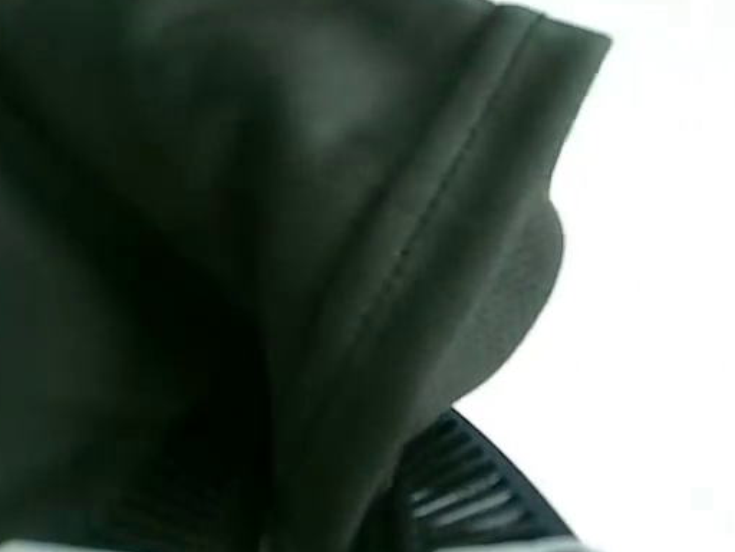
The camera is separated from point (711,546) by 0.236 meters.
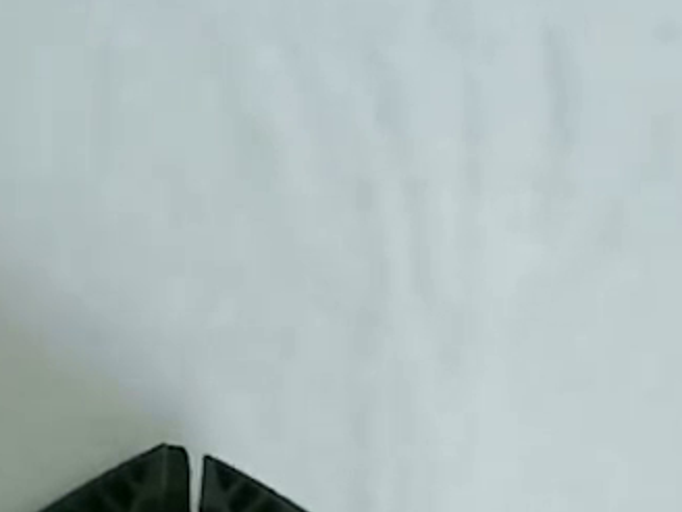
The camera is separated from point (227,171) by 0.126 meters.
